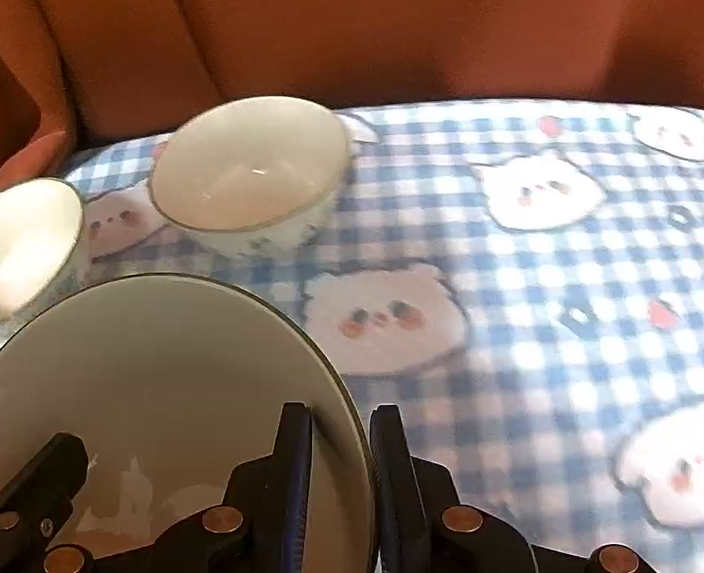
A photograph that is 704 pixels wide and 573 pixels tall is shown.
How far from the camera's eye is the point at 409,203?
35.7 centimetres

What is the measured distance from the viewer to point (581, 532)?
0.733 ft

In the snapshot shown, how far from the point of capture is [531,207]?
34.9cm

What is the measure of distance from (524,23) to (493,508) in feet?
1.157

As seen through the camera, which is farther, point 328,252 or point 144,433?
point 328,252

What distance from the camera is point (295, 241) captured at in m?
0.293

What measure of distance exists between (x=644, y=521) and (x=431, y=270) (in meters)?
0.201

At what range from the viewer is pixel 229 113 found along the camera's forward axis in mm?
327

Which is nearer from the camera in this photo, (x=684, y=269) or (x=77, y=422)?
(x=77, y=422)

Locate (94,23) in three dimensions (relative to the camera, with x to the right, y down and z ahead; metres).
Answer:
(-0.186, -0.193, 0.302)

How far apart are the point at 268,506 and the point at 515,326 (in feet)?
0.799

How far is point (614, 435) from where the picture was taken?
0.825 ft

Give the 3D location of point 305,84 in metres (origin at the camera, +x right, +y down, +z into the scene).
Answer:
(-0.038, -0.169, 0.404)

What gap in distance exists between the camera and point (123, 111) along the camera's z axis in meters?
0.390

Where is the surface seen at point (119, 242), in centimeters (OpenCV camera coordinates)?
(-17.5, -3.4, 35.6)

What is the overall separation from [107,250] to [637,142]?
1.476 ft

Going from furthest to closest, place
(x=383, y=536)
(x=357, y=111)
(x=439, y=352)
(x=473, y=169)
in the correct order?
1. (x=357, y=111)
2. (x=473, y=169)
3. (x=439, y=352)
4. (x=383, y=536)

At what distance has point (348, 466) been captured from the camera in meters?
0.100

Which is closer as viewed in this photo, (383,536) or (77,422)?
(383,536)

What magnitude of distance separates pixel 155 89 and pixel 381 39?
0.187m

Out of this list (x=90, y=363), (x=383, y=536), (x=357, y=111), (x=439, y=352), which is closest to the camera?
(x=383, y=536)

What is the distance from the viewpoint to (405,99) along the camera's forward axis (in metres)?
0.425

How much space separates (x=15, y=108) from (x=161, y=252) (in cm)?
28.9
